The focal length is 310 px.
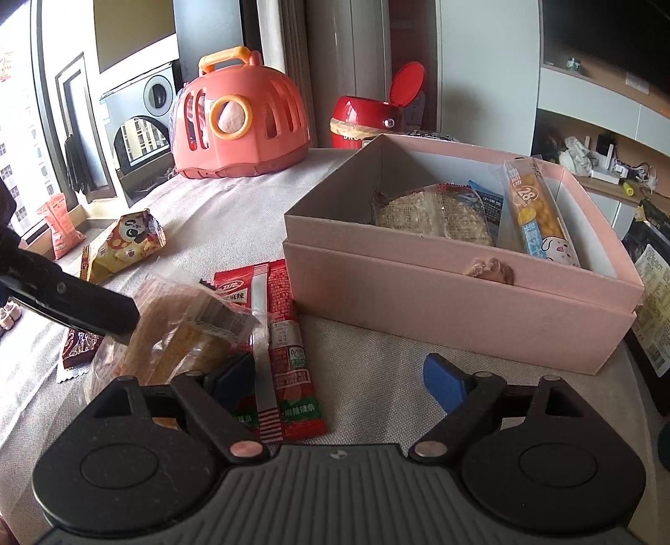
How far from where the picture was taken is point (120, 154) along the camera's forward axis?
3.949 feet

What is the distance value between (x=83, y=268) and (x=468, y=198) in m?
0.363

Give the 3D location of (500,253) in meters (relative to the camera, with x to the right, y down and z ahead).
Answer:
(0.072, -0.014, 0.126)

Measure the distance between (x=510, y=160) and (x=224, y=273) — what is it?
10.89 inches

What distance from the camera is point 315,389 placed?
15.6 cm

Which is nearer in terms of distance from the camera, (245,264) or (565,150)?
(245,264)

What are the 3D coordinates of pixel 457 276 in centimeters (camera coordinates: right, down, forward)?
(5.5, -0.4, 13.9)

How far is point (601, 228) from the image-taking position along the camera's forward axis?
0.155 m

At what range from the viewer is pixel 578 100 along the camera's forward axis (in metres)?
0.880

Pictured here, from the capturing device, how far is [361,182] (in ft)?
0.807

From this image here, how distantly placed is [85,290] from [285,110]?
34.4 centimetres

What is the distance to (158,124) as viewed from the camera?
1.049 metres

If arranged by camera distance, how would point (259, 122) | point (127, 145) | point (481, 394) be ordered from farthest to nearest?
point (127, 145), point (259, 122), point (481, 394)

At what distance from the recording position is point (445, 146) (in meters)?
0.277

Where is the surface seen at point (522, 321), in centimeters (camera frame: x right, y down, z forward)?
(9.2, 1.9, 13.8)

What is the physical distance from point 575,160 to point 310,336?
1705 millimetres

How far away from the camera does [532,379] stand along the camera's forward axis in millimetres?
145

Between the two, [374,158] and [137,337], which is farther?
[374,158]

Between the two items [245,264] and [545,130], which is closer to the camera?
[245,264]

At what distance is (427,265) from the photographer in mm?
144

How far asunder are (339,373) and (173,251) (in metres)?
0.209

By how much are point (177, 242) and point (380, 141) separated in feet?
0.749

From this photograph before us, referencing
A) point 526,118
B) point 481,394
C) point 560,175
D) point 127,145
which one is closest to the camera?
point 481,394
